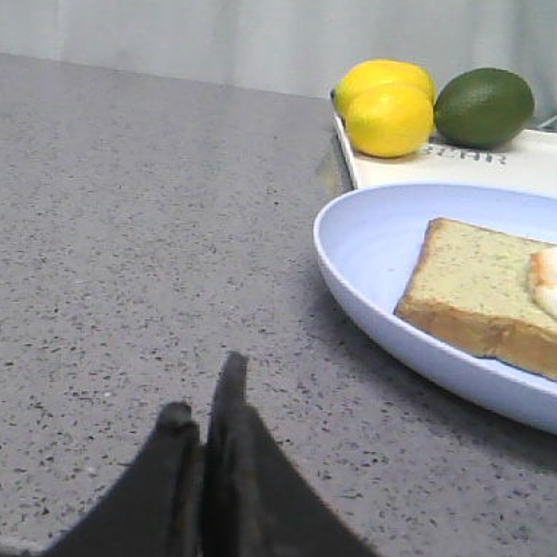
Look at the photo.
**Question:** How far back from the lens is the plate at (369,229) in inches? Just the number.
**Answer:** 14.9

**Question:** How much jaw opening does the lemon at (388,120) require in inches? Just the number.
**Answer:** 2.6

